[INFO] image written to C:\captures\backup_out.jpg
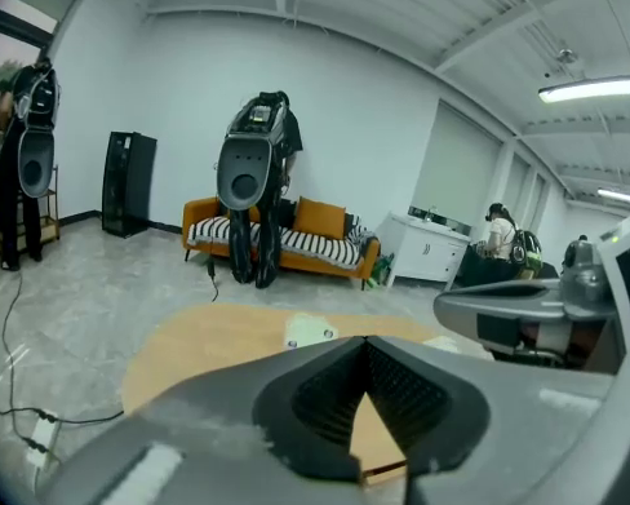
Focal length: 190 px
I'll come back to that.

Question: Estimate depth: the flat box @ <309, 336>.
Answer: Roughly 0.56 m.

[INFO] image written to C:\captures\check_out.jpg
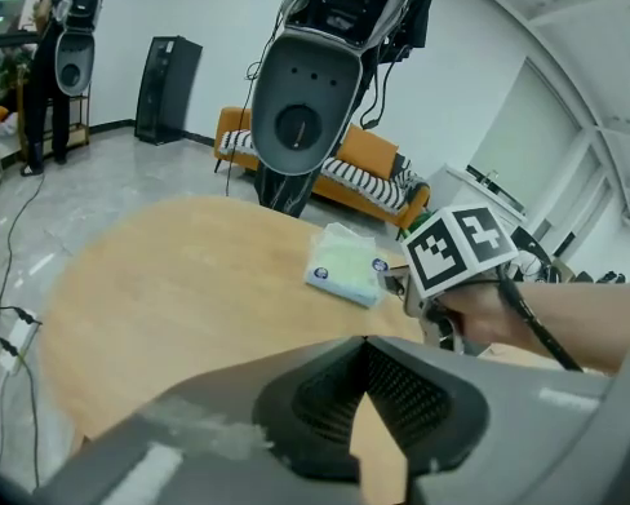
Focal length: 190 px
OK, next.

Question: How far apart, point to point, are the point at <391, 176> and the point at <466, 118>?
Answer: Roughly 1.00 m.

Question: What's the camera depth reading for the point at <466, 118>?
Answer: Roughly 1.27 m.

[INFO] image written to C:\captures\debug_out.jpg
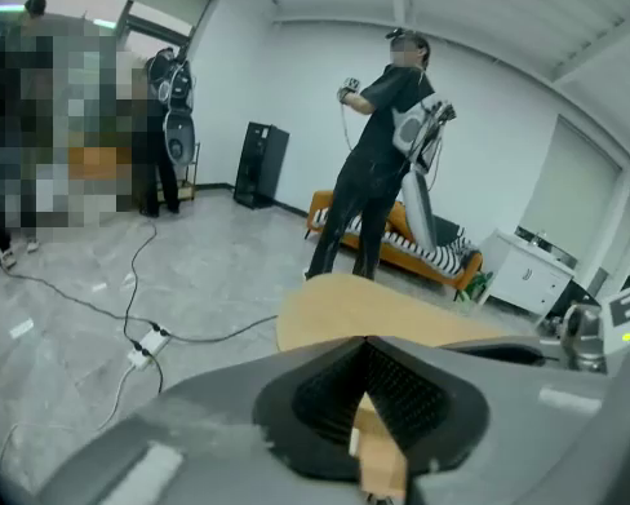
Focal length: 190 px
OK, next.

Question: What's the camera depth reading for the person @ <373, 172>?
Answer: Roughly 0.89 m.

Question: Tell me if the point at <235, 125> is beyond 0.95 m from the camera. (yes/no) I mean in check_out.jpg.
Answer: Yes.

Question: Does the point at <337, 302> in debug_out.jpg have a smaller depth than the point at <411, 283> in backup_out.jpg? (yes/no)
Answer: Yes.

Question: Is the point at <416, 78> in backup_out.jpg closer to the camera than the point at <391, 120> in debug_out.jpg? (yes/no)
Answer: No.

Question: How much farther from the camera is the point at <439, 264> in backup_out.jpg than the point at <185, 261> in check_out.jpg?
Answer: 1.65 m.

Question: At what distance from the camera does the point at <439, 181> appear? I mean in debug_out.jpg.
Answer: Roughly 1.75 m.

